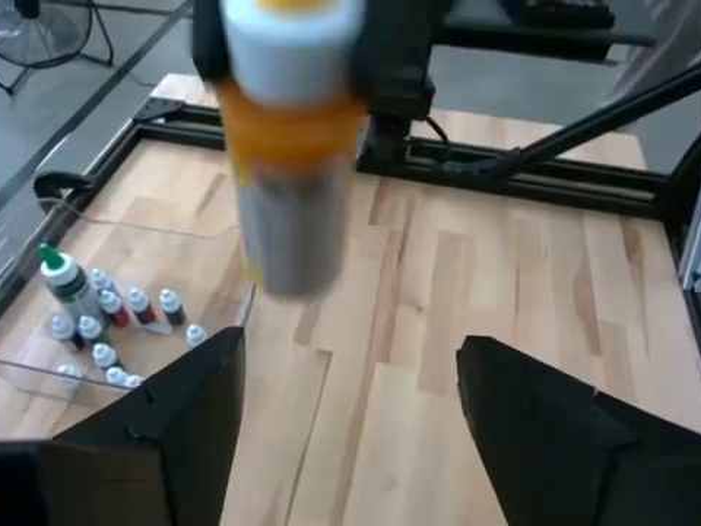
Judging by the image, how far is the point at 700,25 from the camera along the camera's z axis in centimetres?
126.8

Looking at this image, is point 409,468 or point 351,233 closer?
point 409,468

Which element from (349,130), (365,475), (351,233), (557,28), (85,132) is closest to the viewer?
(349,130)

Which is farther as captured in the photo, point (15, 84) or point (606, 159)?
point (15, 84)

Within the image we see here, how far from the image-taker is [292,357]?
0.475 metres

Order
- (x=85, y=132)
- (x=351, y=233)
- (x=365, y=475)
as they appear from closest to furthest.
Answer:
1. (x=365, y=475)
2. (x=351, y=233)
3. (x=85, y=132)

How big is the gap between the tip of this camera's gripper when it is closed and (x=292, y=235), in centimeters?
3.4

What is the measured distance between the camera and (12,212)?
1770mm

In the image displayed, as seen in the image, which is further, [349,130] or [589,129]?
[589,129]

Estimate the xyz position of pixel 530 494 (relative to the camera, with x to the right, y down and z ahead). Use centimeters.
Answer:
(2.9, 3.8, 7.9)

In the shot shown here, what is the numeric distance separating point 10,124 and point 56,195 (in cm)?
206.4

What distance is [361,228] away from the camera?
0.592 metres

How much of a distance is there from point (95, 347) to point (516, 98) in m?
2.287

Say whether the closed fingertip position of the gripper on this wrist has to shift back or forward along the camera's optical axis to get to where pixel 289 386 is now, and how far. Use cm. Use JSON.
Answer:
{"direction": "forward", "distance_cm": 34.4}

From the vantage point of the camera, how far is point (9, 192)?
184.6 centimetres

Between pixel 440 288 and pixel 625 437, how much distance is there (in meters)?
0.481

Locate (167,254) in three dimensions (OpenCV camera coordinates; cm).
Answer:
(-22.0, -1.0, 54.9)

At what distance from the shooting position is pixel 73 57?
240.5cm

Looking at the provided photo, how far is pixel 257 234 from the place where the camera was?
124mm

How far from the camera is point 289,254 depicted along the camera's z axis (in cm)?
12.9

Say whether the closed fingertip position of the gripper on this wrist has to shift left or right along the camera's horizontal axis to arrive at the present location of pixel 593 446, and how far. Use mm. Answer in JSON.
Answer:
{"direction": "right", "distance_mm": 31}

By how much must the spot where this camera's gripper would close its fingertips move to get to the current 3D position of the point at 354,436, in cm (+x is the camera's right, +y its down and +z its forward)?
(0.1, 13.7, 31.8)

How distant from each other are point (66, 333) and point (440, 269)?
0.402 meters

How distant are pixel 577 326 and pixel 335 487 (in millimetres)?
305

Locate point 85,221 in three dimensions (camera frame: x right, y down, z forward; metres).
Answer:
(-0.339, -0.053, 0.576)

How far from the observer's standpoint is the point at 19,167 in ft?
6.392

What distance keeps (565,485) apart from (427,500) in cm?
36.9
